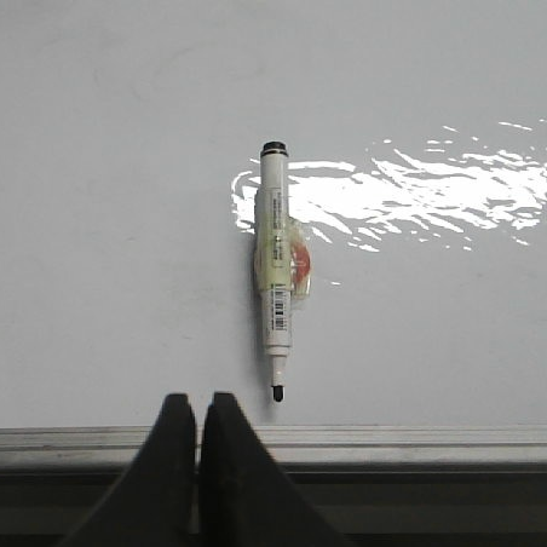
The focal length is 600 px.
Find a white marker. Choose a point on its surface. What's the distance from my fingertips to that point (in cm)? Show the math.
Where the fingertips would meet: at (197, 435), depth ~ 11.6 cm
White marker: at (275, 272), depth ~ 30.0 cm
Forward = object depth - fingertip depth = 30.0 - 11.6 = 18.4 cm
Right of the fingertips ~ 3.9 cm
Down from the fingertips ~ -3.0 cm
Total distance = sqrt(forward**2 + right**2 + down**2) = sqrt(18.4**2 + 3.9**2 + (-3.0)**2) = 19.0 cm
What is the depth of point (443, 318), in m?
0.32
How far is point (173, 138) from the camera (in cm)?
35.8
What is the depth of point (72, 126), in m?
0.36
